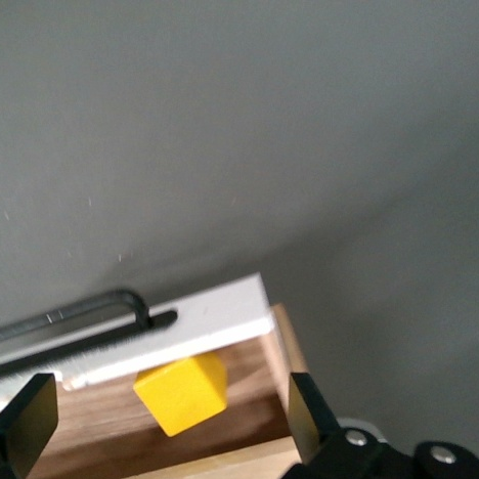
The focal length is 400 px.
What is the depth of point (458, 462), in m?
0.092
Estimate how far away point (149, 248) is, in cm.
42.2
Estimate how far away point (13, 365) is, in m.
0.296
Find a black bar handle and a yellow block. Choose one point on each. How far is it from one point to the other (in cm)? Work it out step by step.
Black bar handle: at (114, 297), depth ~ 27.6 cm
Yellow block: at (182, 393), depth ~ 27.4 cm
Gap across the image ~ 8.2 cm
Depth gap = 27.6 - 27.4 = 0.2 cm
Total distance = sqrt(gap across the image**2 + depth gap**2) = sqrt(8.2**2 + 0.2**2) = 8.2 cm
